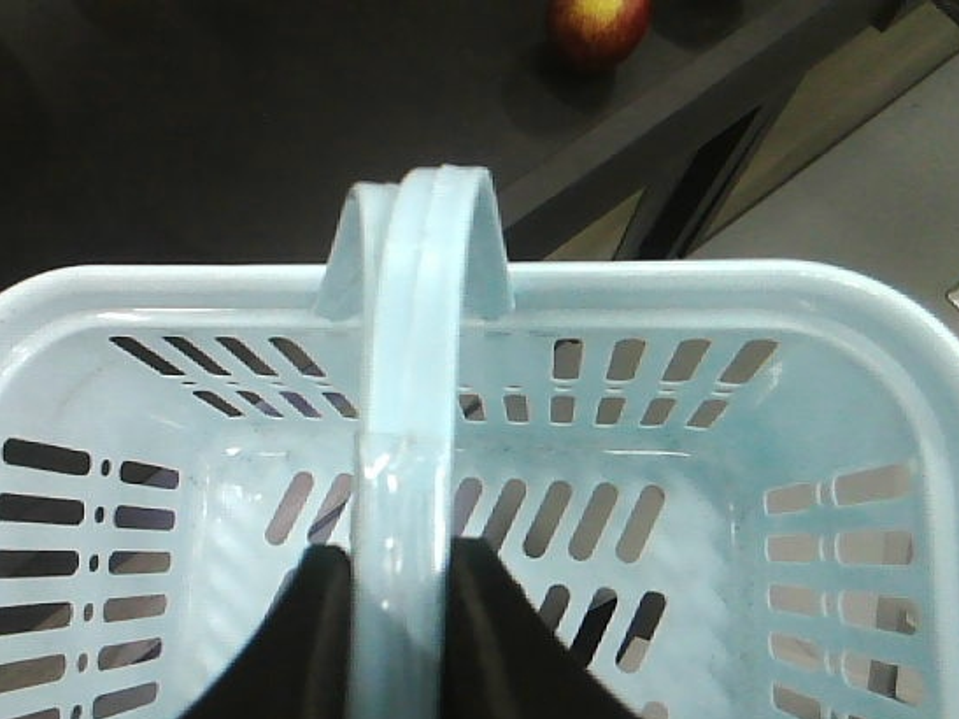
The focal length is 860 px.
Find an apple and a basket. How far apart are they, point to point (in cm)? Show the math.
Apple: at (595, 34), depth ≈ 62.2 cm
Basket: at (716, 460), depth ≈ 32.5 cm
Offset across the image ≈ 27.8 cm
Depth offset = 62.2 - 32.5 = 29.7 cm
Straight-line distance = √(offset across the image² + depth offset²) = √(27.8² + 29.7²) = 40.7 cm
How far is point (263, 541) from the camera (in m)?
0.351
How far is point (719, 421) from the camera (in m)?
0.297
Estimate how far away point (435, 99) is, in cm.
66.5
